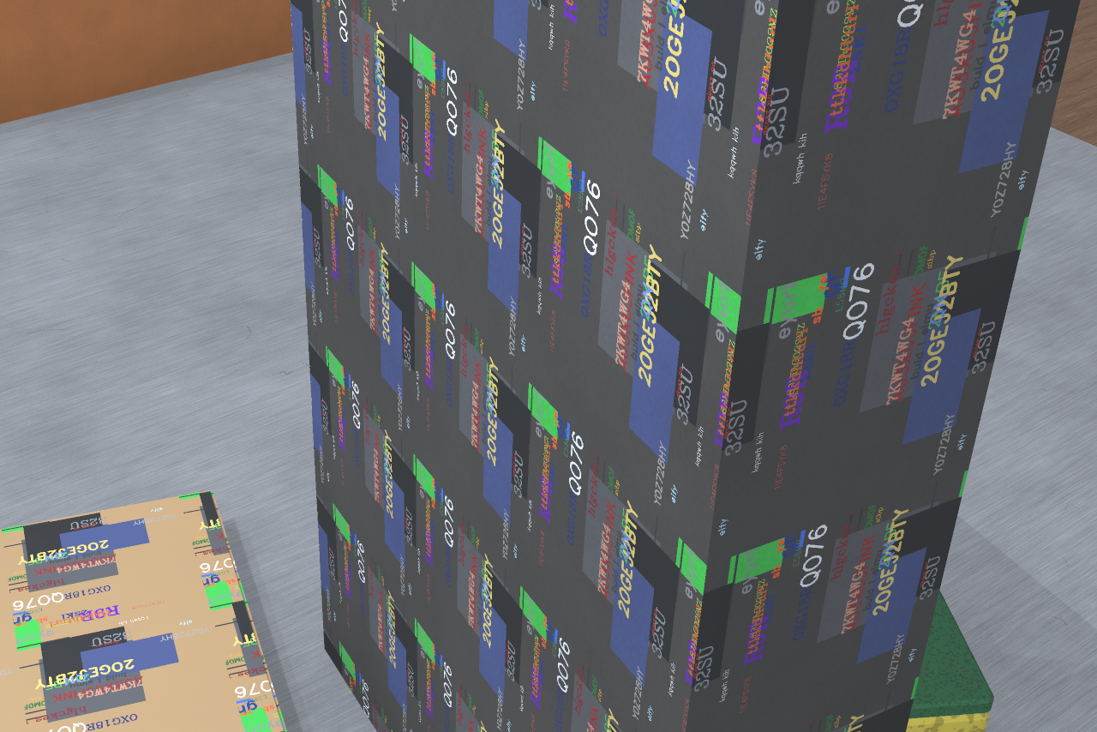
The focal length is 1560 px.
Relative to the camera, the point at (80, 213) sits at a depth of 743 mm.
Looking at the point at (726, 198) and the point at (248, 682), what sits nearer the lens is the point at (726, 198).
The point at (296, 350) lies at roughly 653 mm from the camera.
